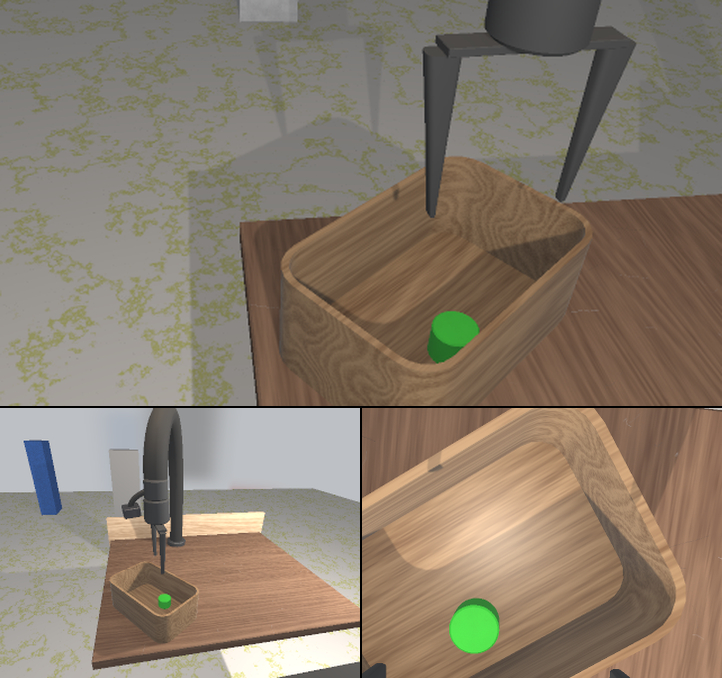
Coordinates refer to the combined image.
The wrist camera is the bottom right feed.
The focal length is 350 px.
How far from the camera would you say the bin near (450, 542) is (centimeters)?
27.9 centimeters or so.
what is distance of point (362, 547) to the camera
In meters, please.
It's 0.270 meters away.
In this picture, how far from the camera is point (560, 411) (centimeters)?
Roughly 20.9 centimeters.
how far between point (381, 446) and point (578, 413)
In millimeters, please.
Looks like 164 millimeters.
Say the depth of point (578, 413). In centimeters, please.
Depth: 20.3 centimeters.
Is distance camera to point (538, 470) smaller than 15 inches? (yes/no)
Yes.
